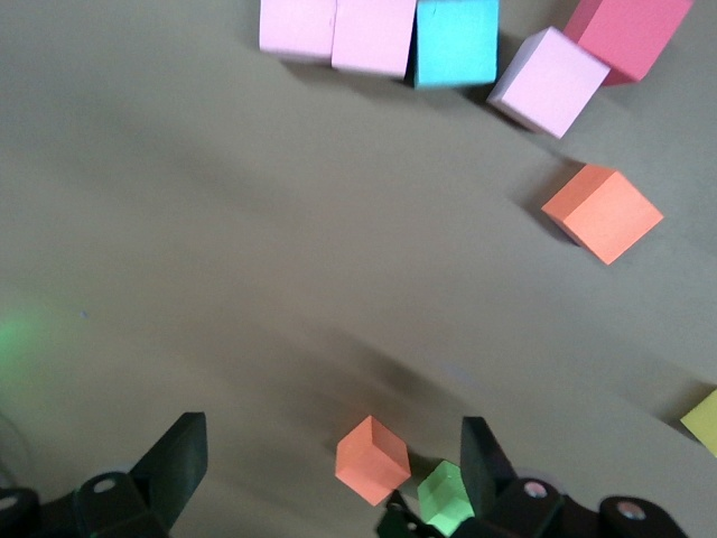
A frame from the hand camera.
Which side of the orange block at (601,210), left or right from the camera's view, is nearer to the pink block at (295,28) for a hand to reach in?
left
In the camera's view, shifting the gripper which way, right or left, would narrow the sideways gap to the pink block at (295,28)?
left
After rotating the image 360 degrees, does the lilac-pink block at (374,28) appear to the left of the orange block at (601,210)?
yes
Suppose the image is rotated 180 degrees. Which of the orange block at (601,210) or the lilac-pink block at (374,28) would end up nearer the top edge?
the orange block
